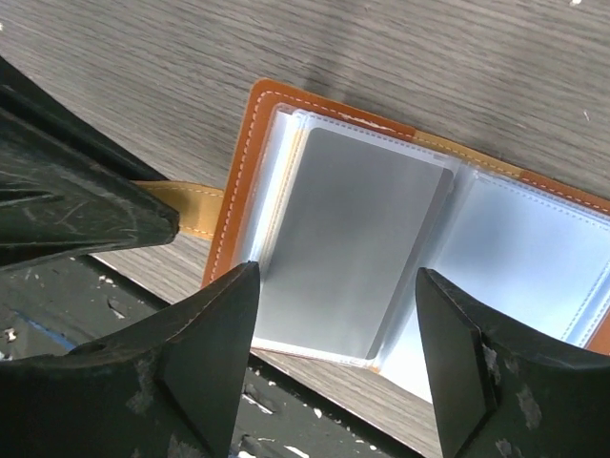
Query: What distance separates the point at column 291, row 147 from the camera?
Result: roughly 13.7 centimetres
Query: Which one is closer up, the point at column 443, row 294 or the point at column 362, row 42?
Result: the point at column 443, row 294
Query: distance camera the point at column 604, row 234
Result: roughly 12.6 centimetres
